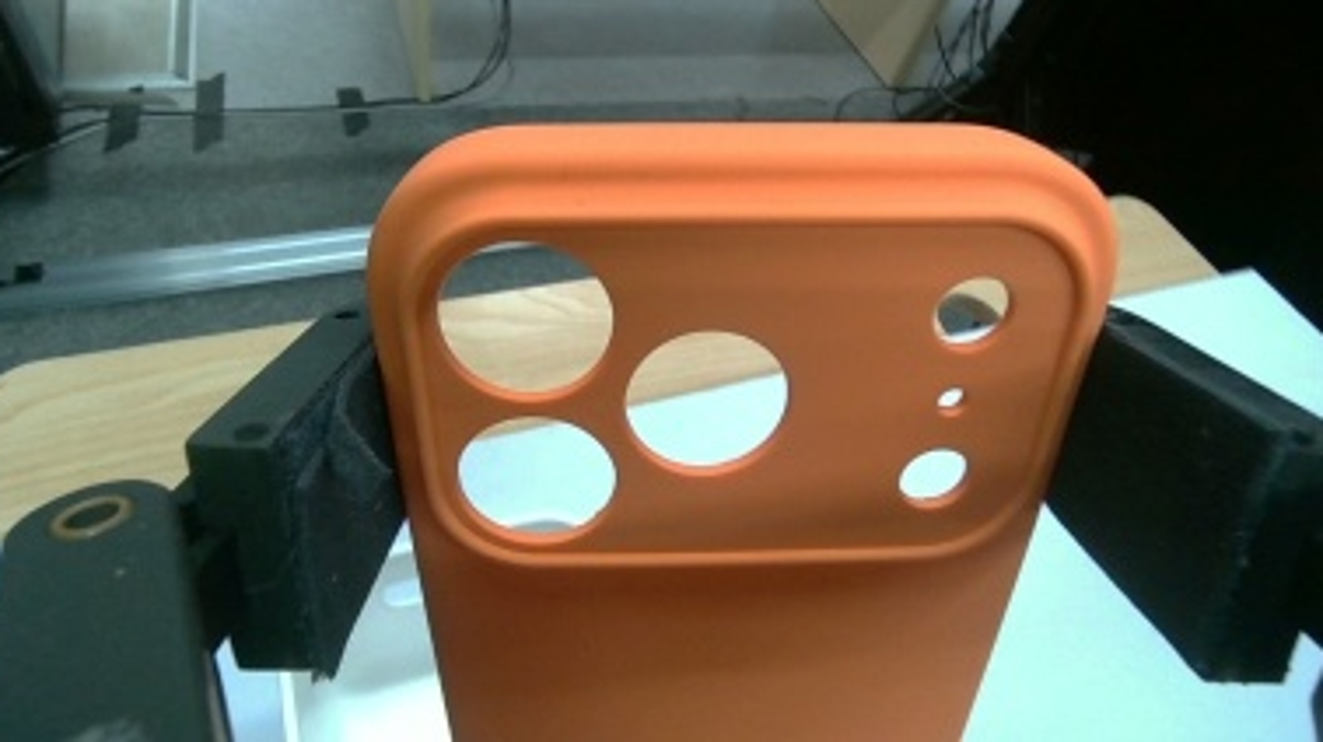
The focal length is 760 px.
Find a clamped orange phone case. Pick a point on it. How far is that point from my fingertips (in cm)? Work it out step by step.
Where the fingertips would meet: at (707, 335), depth ≈ 11.2 cm
Clamped orange phone case: at (768, 603), depth ≈ 8.4 cm
Forward = object depth - fingertip depth = 8.4 - 11.2 = -2.8 cm
Right of the fingertips ≈ 0.4 cm
Down from the fingertips ≈ 2.9 cm
Total distance = sqrt(forward^2 + right^2 + down^2) = sqrt((-2.8)^2 + 0.4^2 + 2.9^2) = 4.1 cm
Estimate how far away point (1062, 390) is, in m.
0.073
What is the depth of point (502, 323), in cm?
42.7
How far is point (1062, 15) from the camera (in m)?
1.326
